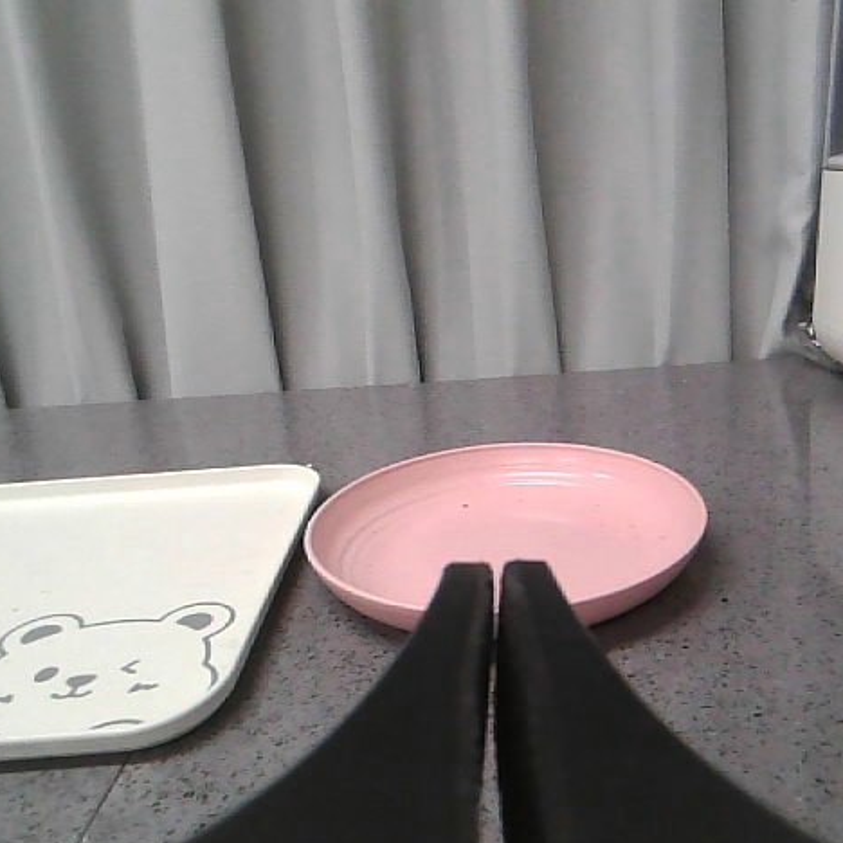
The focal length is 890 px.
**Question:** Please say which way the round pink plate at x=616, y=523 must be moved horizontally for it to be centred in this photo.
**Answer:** left

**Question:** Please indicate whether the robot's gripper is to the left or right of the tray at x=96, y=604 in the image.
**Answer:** right

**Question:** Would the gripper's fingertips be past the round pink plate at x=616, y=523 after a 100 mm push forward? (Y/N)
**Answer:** N

